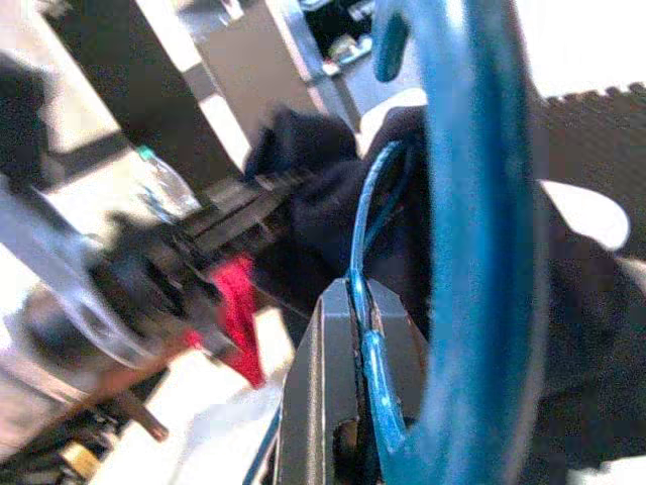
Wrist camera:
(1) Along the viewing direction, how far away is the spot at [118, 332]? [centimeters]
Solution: It's roughly 14.7 centimeters from the lens.
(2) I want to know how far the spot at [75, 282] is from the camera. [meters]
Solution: Roughly 0.146 meters.
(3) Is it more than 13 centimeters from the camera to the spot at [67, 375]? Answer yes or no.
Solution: Yes.
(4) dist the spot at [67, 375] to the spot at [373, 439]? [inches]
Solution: Best guess: 6.8 inches.
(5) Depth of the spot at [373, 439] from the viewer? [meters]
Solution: Roughly 0.062 meters.
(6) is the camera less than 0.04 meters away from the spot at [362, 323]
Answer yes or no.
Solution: No.
